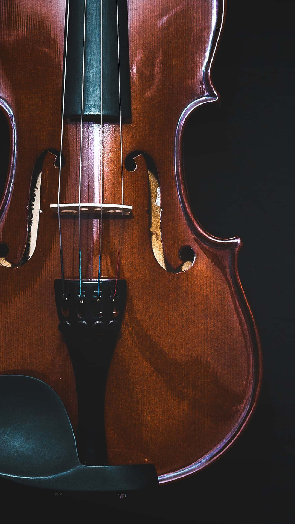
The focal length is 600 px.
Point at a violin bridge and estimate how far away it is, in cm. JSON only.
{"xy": [93, 209], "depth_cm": 31.1}
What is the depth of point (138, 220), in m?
0.317
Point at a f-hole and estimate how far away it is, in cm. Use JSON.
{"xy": [156, 217], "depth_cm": 31.8}
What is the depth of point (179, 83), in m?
0.329
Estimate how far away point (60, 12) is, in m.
0.329
